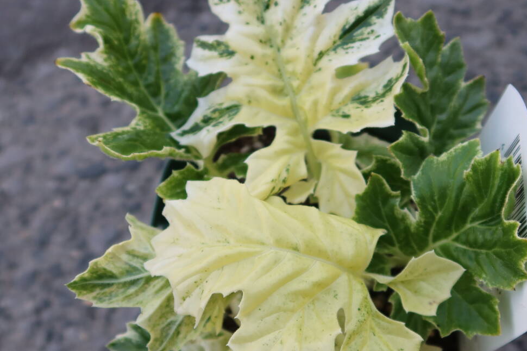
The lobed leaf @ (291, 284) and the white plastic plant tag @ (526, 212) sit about 8.9 centimeters from each other.
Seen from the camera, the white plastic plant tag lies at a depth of 37.1 centimeters.
